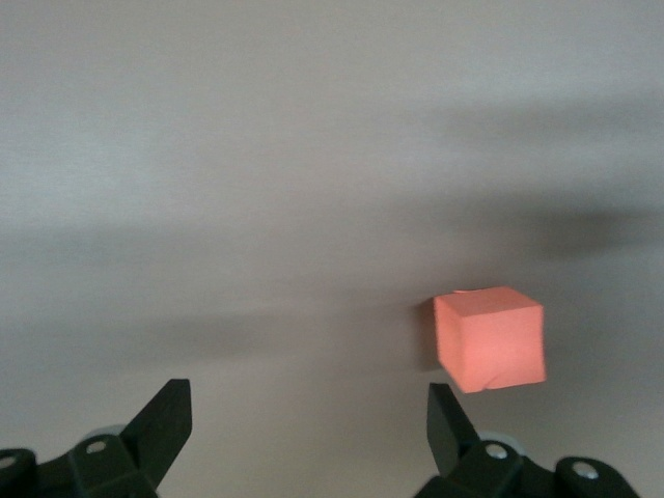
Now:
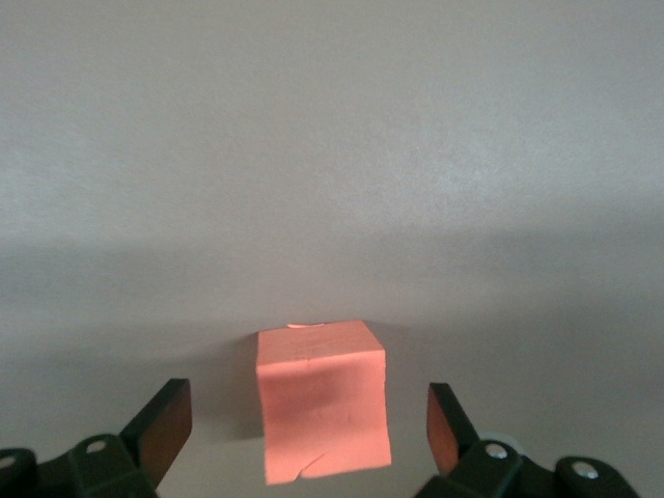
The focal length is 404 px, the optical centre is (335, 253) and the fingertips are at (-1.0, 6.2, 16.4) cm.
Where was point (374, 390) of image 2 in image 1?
[532, 333]
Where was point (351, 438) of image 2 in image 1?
[518, 364]
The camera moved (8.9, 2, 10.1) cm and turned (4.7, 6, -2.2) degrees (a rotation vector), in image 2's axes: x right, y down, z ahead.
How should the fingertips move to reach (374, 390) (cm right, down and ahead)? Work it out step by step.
Match in image 1: (532, 333)
Lens distortion: small
Without the rotation = (532, 333) rotated by (-4.7, -6, 2.2) degrees = (482, 370)
Shift in x = 482 - 374 = 108 px
Pixels from centre = 482 - 335 = 147 px
Depth = (focal length × move right - pixels from centre × move ahead) / shift = (404 × 8.9 - 147 × 10.1) / 108 = (3595.6 - 1484.7) / 108 = 2110.9 / 108 = 19.5 cm
Right of the camera = (x - centre x) × depth / focal length = (374 - 335) × 19.5 / 404 = 1.9 cm
Down from the camera = (y - centre y) × depth / focal length = (390 - 253) × 19.5 / 404 = 6.6 cm
Offset = (right, down, depth) - fingertips = (1.9, 6.6, 19.5) - (-1.0, 6.2, 16.4) = (2.9, 0.4, 3.1) cm
Is that point where the fingertips would close? no
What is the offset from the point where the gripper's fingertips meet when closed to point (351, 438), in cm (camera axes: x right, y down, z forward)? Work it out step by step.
Match in image 1: (518, 364)
Lens distortion: small
Without the rotation = (518, 364) rotated by (-4.7, -6, 2.2) degrees = (468, 401)
Shift in x = 468 - 351 = 117 px
Pixels from centre = 468 - 335 = 133 px
Depth = (focal length × move right - pixels from centre × move ahead) / shift = (404 × 8.9 - 133 × 10.1) / 117 = (3595.6 - 1343.3) / 117 = 2252.3 / 117 = 19.3 cm
Right of the camera = (x - centre x) × depth / focal length = (351 - 335) × 19.3 / 404 = 0.8 cm
Down from the camera = (y - centre y) × depth / focal length = (438 - 253) × 19.3 / 404 = 8.8 cm
Offset = (right, down, depth) - fingertips = (0.8, 8.8, 19.3) - (-1.0, 6.2, 16.4) = (1.8, 2.6, 2.9) cm
Is that point where the fingertips would close? no
